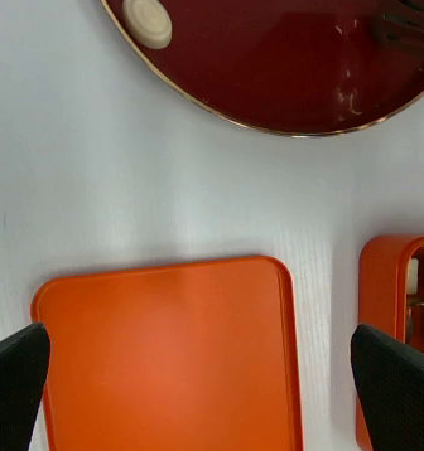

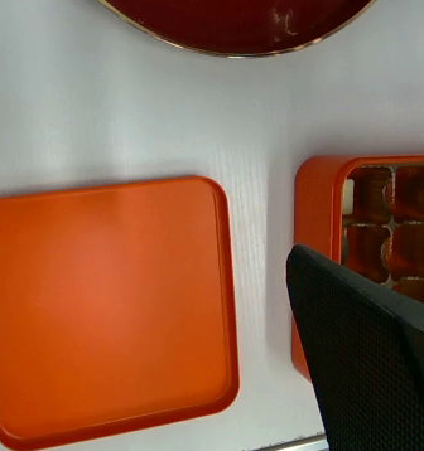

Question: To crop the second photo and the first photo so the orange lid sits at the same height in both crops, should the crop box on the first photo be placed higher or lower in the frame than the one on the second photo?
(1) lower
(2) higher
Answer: 1

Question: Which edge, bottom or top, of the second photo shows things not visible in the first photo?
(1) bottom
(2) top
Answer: 1

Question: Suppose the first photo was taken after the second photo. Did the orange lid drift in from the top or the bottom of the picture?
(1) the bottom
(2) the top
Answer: 2

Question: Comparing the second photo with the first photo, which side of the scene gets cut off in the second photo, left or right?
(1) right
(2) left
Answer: 2

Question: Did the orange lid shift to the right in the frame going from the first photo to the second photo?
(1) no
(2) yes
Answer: 1

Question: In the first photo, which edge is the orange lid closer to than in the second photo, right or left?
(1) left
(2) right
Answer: 2

